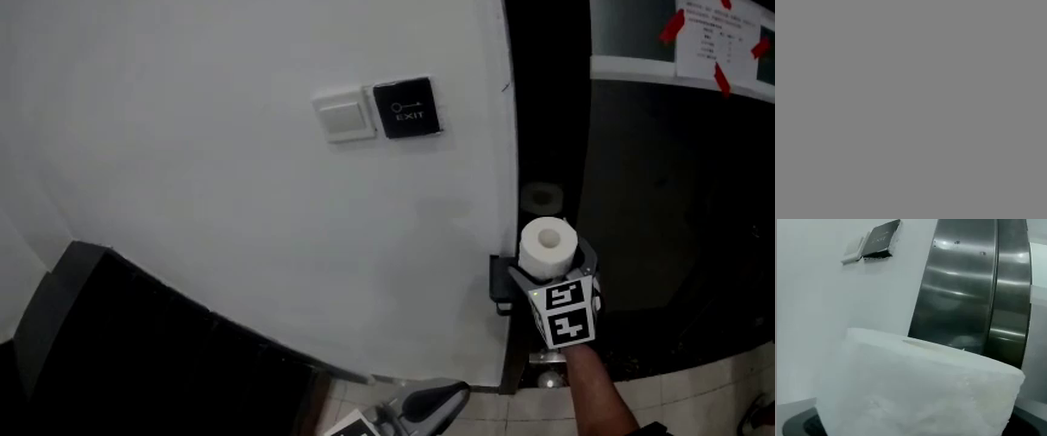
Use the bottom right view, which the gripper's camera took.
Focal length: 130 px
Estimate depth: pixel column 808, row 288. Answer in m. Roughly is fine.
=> Roughly 0.46 metres from the viewpoint.
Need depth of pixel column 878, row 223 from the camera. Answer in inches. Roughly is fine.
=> Somewhere near 12 inches.
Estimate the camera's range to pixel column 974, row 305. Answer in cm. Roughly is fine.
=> It's about 11 centimetres away.
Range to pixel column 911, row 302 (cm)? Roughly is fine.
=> Roughly 20 centimetres from the viewpoint.
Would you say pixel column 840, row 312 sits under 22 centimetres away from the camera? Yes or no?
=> no
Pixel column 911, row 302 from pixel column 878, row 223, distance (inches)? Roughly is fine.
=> Around 11 inches.
